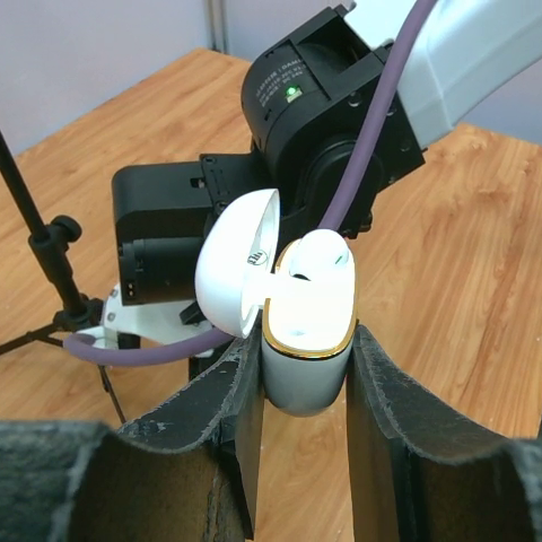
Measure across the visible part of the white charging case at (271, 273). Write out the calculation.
Physical span ≈ 4.9 cm
Endpoints: (223, 211), (344, 369)
Apparent span = √((344 - 223)² + (369 - 211)²) = 199 px
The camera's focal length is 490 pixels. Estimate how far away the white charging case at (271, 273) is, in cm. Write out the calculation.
Distance = focal length · physical span / apparent span = 490 · 4.9 / 199 = 12.1 cm
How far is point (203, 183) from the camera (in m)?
0.238
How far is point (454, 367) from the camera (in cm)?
46.0
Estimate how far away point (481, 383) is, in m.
0.450
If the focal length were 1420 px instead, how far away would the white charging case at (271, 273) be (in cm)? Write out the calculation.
Distance = focal length · physical span / apparent span = 1420 · 4.9 / 199 = 35.0 cm
